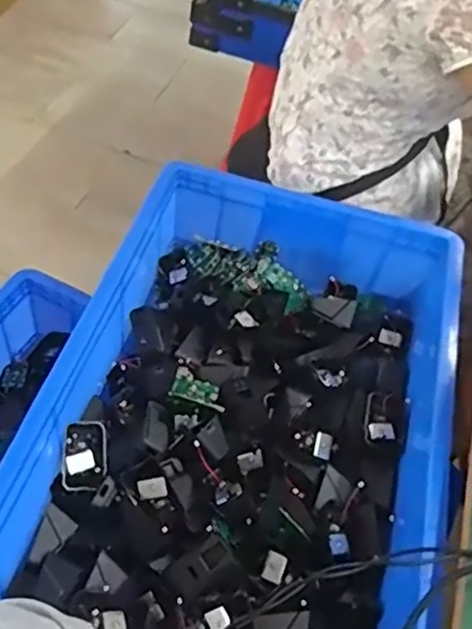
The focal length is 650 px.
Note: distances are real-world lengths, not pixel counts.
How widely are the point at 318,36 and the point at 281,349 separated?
0.395m

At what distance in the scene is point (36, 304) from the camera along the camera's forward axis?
926 millimetres

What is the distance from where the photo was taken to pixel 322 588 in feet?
2.109

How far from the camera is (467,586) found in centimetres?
51.3

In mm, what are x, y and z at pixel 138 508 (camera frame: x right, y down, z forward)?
(-101, 200, 653)

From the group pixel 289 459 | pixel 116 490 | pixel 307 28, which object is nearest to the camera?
pixel 116 490

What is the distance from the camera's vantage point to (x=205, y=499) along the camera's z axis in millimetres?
669

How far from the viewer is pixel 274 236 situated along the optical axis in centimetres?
91.5

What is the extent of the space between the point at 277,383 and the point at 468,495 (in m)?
0.269

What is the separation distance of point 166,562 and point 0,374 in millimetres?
424

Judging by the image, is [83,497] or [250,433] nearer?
[83,497]

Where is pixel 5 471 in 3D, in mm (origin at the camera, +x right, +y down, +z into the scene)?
(-206, 140, 557)

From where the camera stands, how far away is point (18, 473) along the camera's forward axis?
575 mm

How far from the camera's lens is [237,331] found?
2.613 ft

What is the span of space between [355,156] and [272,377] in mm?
316

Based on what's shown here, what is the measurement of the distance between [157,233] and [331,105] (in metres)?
0.274

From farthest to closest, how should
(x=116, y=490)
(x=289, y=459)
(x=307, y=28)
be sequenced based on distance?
(x=307, y=28), (x=289, y=459), (x=116, y=490)

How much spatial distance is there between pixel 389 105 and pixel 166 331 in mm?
388

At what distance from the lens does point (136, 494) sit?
25.80 inches

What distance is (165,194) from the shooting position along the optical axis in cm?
84.5

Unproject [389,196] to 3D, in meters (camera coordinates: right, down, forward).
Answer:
(0.209, -0.160, 0.927)

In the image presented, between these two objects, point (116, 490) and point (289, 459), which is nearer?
point (116, 490)

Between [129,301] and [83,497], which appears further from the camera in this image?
[129,301]
